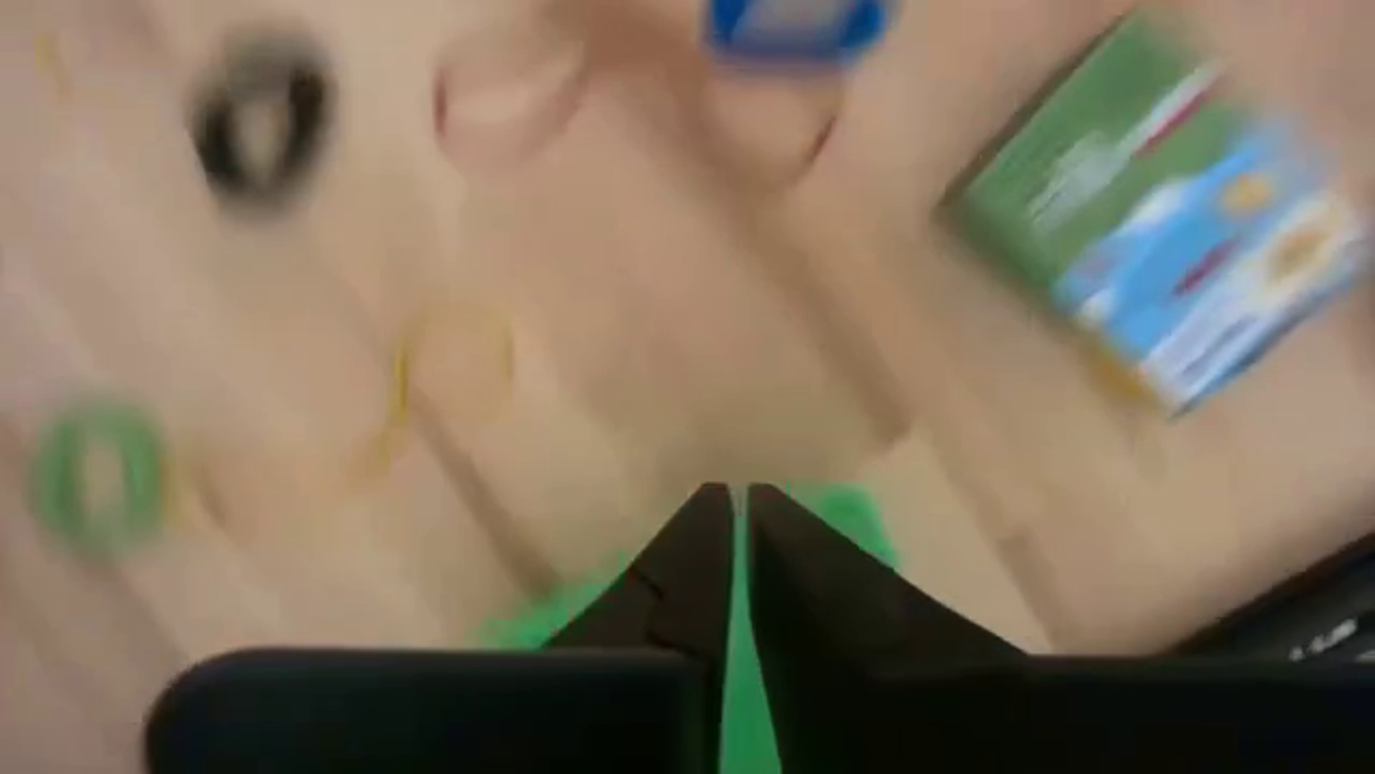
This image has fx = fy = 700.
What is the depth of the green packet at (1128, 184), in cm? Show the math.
Actual size ≈ 10.2 cm
Opposite edges: (1038, 101), (1288, 331)
Size in pixels = √((1288 - 1038)² + (331 - 101)²) = 340 px
Distance = focal length × actual size / size in pixels = 700 × 10.2 / 340 = 21.0 cm
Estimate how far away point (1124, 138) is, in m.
0.196
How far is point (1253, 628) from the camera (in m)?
0.235
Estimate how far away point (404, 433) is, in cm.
24.5
